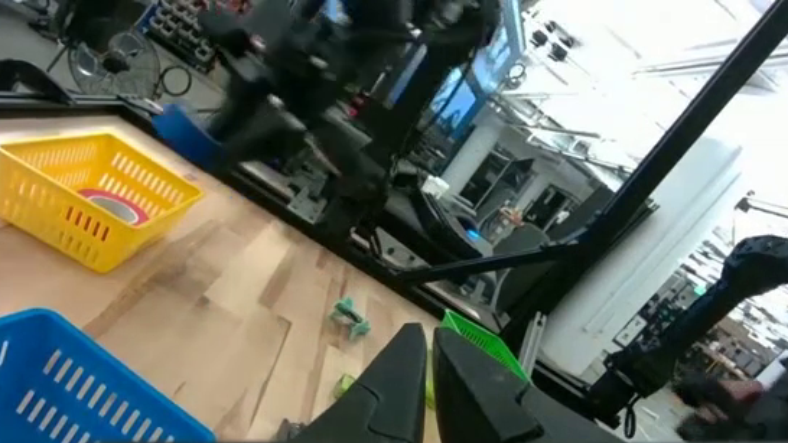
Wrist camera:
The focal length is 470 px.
**Question:** Which way and how far, horizontally and vertically, to line the fingers up with the blue basket near <31, 396> in centimeters? Roughly is fine.
**Answer:** left by 22 and down by 11

**Question:** Would a 30 centimetres advance of the TCP along its approach vector fall short of the blue basket near <31, 396>? (Y/N)
**Answer:** N.

